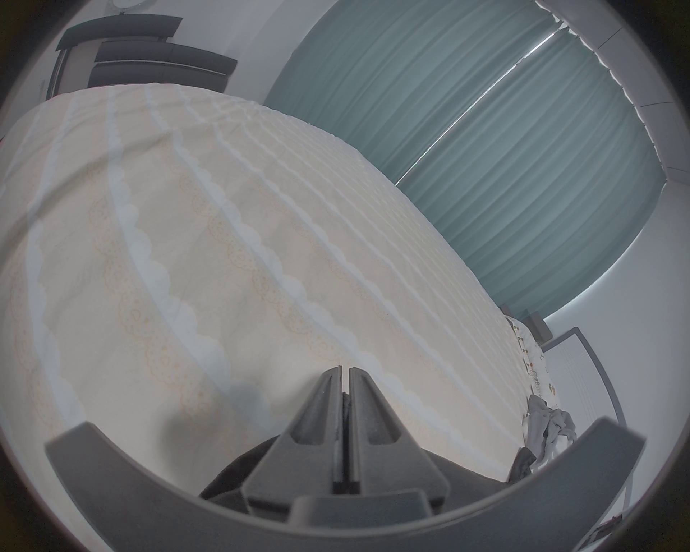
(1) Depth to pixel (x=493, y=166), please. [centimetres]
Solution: 95.3 cm.
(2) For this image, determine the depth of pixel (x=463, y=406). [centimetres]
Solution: 18.3 cm.
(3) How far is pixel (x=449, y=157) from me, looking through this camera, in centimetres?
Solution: 106.7 cm.
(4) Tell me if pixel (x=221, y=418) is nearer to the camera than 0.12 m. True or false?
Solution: True.
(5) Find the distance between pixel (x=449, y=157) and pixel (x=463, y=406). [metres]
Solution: 1.456 m.
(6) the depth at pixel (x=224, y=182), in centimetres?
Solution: 15.7 cm.
